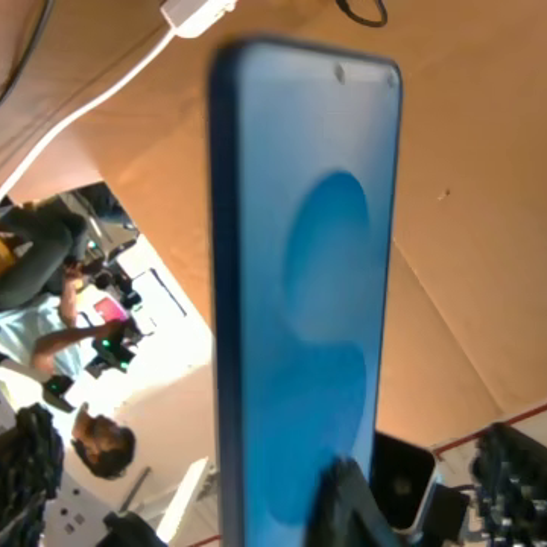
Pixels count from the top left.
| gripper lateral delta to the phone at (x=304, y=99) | right 0.9 cm |
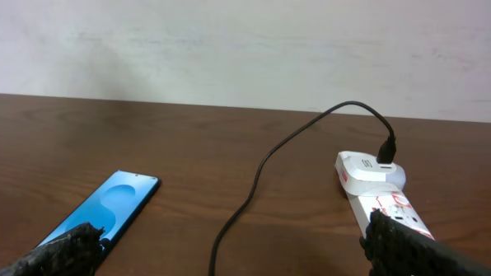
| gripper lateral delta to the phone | left 13.8 cm |
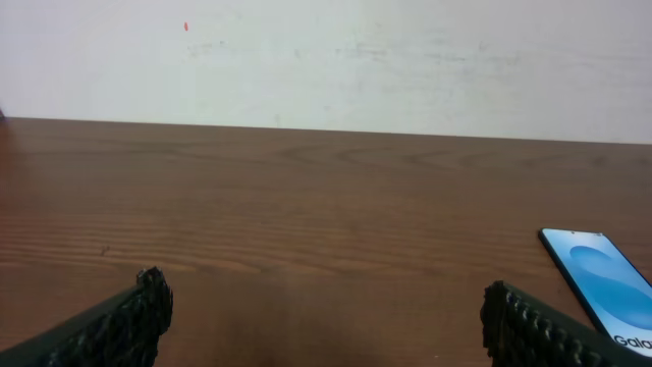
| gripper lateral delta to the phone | right 26.8 cm |
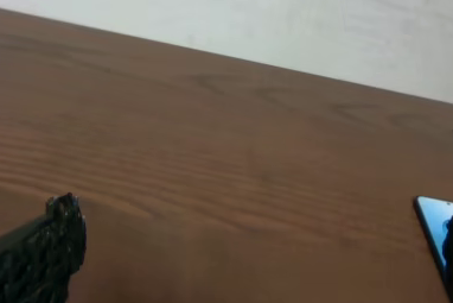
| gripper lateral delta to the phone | right 17.4 cm |
